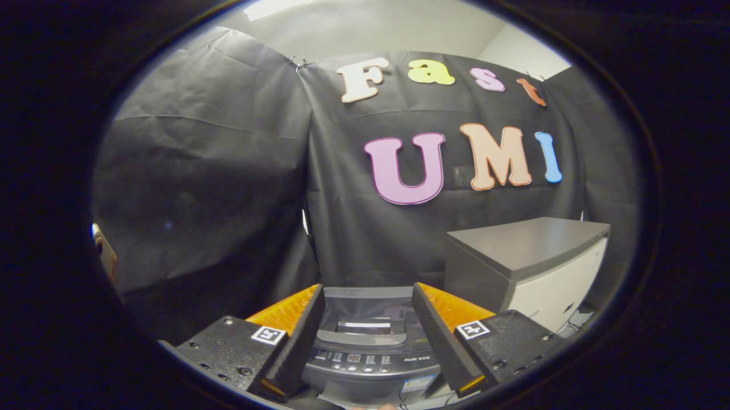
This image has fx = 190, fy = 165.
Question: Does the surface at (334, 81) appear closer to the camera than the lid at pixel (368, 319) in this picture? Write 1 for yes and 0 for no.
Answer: 0

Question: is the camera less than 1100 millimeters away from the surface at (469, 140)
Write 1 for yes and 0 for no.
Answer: 1

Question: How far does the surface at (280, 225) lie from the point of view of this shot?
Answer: 54.6 centimeters

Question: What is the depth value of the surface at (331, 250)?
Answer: 66.4 centimeters

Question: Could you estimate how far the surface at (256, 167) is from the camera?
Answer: 42.9 centimeters

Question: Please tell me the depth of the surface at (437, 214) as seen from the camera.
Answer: 61.2 centimeters

